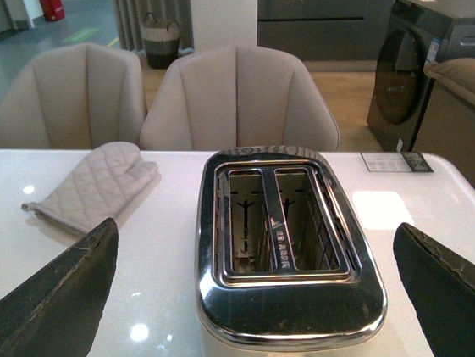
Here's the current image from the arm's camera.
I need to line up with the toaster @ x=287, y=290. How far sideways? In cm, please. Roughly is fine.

4 cm to the right or so.

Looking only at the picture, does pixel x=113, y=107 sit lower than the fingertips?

No.

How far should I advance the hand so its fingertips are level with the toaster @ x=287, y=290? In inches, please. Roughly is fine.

4 in from the fingertips.

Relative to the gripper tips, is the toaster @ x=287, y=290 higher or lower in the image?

The toaster @ x=287, y=290 is lower in the image.

